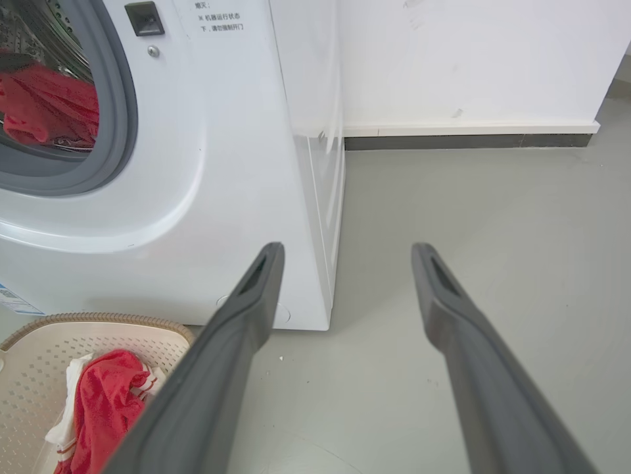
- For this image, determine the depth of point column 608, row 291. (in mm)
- It's roughly 559 mm from the lens.
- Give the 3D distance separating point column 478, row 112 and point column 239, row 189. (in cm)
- I get 77.5 cm.
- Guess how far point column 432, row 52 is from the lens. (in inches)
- Point column 432, row 52 sits about 29.5 in away.
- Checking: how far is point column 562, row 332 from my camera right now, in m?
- Looks like 0.523 m.
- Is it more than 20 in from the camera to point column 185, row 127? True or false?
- False.
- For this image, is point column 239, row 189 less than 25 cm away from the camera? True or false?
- False.
